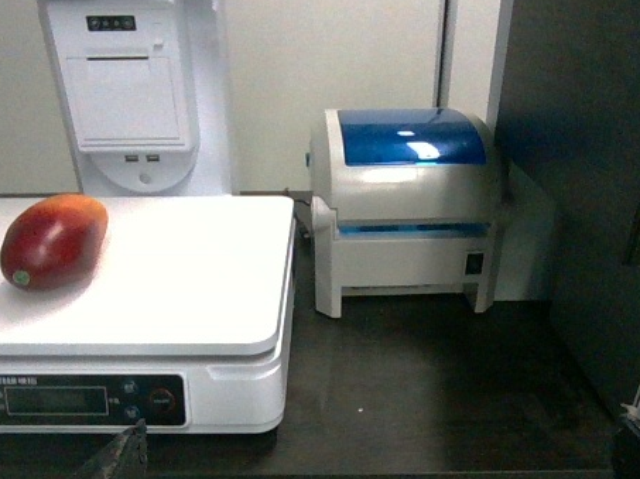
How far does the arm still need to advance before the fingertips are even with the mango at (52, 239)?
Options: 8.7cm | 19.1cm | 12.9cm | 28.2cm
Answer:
28.2cm
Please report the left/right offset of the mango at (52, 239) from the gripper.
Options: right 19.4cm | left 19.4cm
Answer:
left 19.4cm
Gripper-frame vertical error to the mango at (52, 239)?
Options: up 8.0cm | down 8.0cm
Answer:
down 8.0cm
